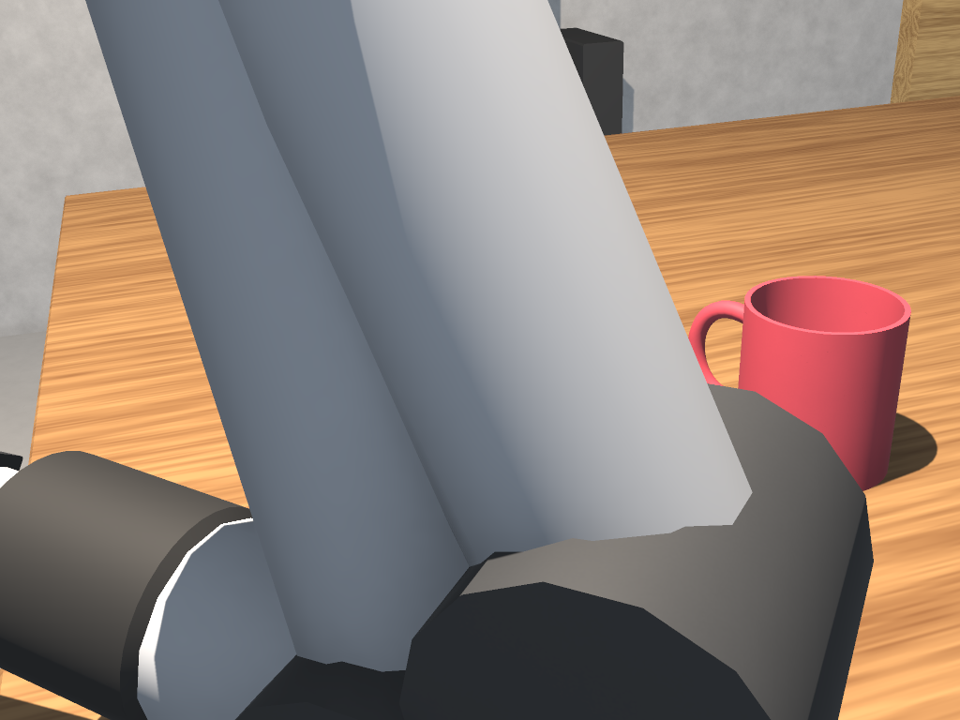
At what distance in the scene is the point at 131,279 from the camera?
2.915 feet

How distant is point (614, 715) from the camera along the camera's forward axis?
0.178 m

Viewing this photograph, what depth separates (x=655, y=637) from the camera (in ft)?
0.548

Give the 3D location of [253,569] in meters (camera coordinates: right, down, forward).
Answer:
(-0.055, 0.051, 0.256)

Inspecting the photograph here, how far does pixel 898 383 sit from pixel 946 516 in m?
0.070

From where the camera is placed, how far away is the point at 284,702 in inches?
8.31

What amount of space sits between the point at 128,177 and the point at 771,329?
2.232 meters

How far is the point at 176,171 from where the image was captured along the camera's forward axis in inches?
7.32

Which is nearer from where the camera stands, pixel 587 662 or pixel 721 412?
pixel 587 662

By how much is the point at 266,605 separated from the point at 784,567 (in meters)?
0.122

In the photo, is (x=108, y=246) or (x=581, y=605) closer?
(x=581, y=605)

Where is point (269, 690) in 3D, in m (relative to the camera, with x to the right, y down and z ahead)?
(-0.044, 0.069, 0.220)

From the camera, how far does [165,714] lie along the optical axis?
0.833 ft

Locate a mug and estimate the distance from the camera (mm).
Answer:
(822, 365), 517 mm

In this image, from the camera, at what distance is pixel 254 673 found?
0.241m

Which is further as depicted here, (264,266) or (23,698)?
(23,698)

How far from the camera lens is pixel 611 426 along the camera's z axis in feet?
0.589

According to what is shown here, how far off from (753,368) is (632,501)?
1.254 feet
